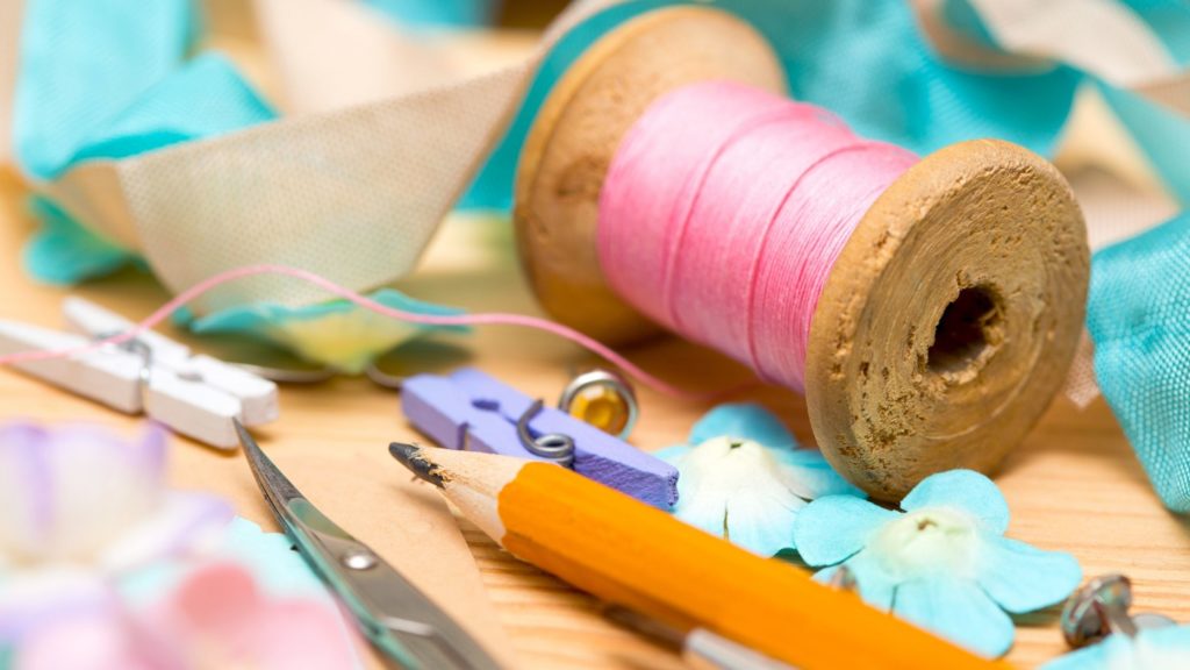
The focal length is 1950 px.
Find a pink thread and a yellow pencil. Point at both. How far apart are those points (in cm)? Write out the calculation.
Pink thread: pixel (738, 219), depth ≈ 17.3 cm
Yellow pencil: pixel (675, 568), depth ≈ 14.0 cm
Gap in the image plane ≈ 2.8 cm
Depth gap = 17.3 − 14.0 = 3.3 cm
Straight-line distance = √(gap in the image plane² + depth gap²) = √(2.8² + 3.3²) = 4.3 cm
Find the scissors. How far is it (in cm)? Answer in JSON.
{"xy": [365, 579], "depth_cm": 14.2}
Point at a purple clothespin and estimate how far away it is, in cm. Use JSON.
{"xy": [496, 432], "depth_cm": 16.9}
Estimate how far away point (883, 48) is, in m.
0.22
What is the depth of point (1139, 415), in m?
0.17
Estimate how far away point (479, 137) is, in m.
0.20
